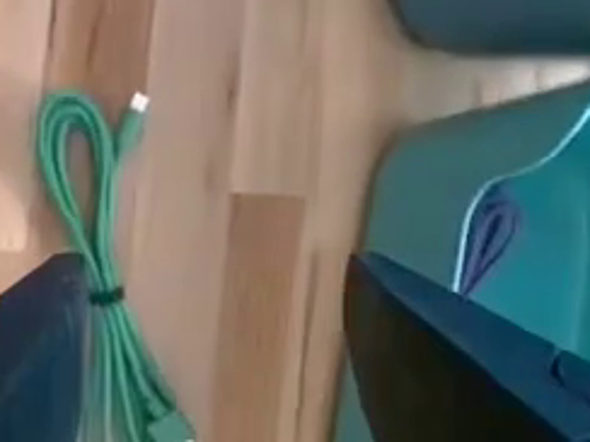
Looking through the camera, the spot at (255, 165) is about 35 centimetres away.
The range from the camera to the spot at (264, 141) is 35 centimetres.
Comparing the spot at (163, 230) and the spot at (550, 71), the smaller distance from the camera belongs to the spot at (163, 230).
The spot at (417, 177) appears at a camera distance of 35 centimetres.
